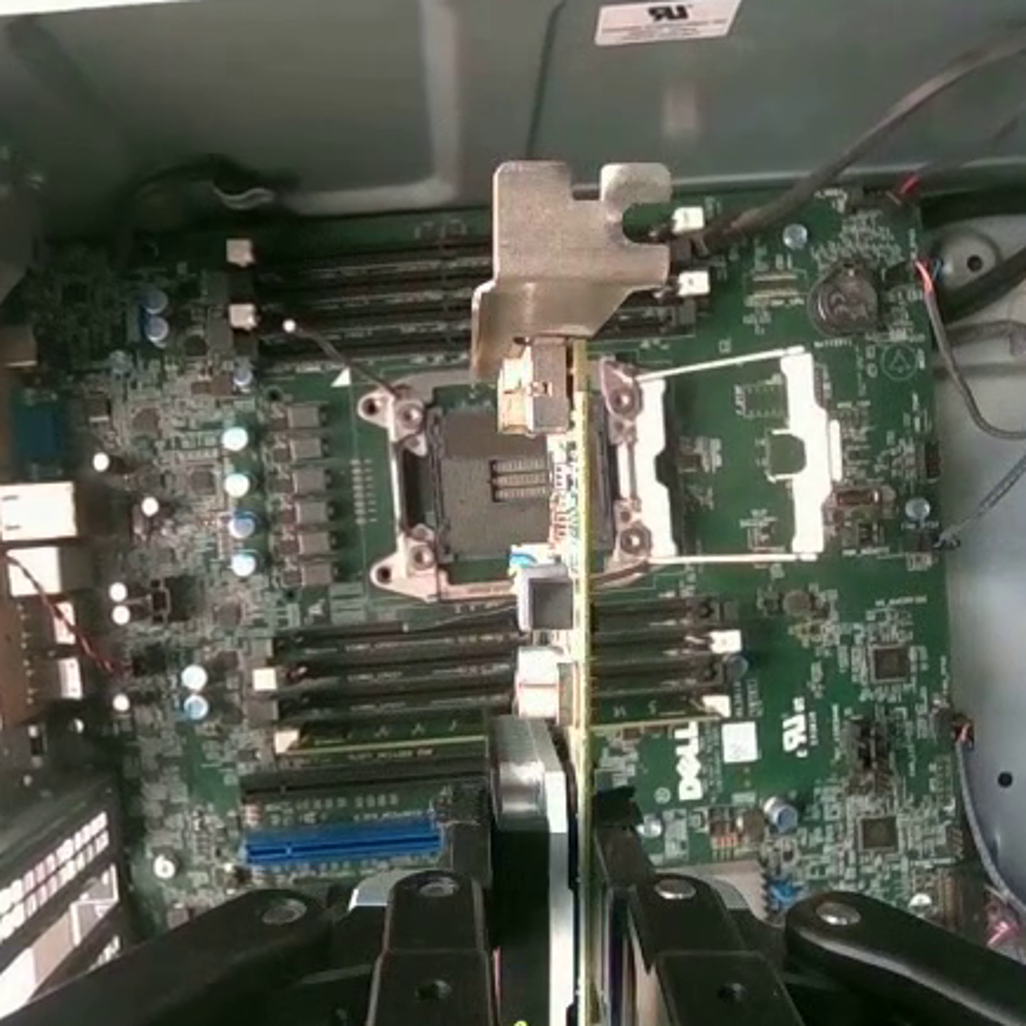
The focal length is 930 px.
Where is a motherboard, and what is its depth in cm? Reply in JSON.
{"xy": [319, 529], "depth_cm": 30.9}
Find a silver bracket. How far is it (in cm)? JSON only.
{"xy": [567, 265], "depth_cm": 12.4}
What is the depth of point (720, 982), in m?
0.085
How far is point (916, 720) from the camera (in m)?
0.317
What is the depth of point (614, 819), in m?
0.140
